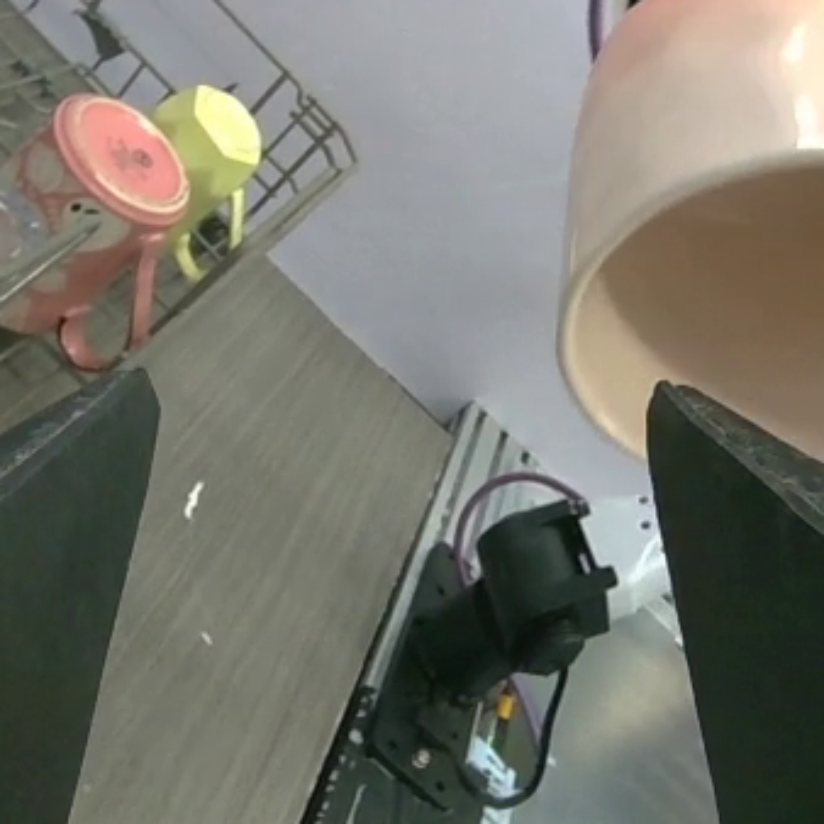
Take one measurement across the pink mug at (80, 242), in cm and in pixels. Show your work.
Actual size ≈ 13.6 cm
Endpoints: (54, 332), (121, 103)
Apparent size = √((121 − 54)² + (332 − 103)²) = 239 px
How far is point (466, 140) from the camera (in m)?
0.83
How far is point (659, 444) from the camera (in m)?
0.14
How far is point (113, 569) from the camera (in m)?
0.13
